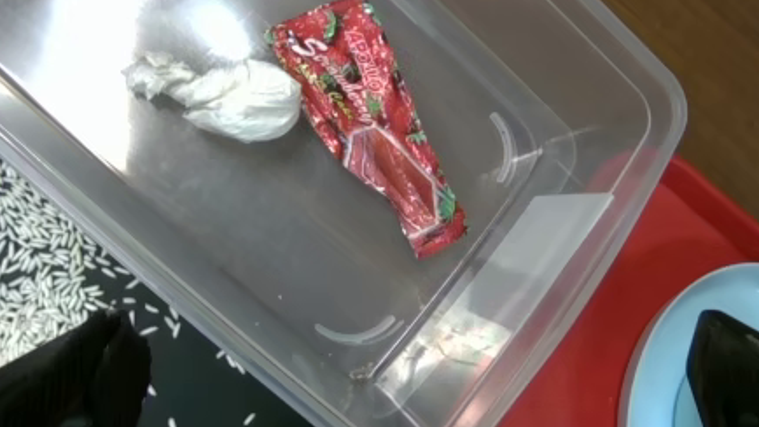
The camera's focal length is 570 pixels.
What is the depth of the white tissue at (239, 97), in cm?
26.6
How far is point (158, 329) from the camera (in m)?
0.251
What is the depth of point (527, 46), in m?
0.280
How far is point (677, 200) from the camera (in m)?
0.341
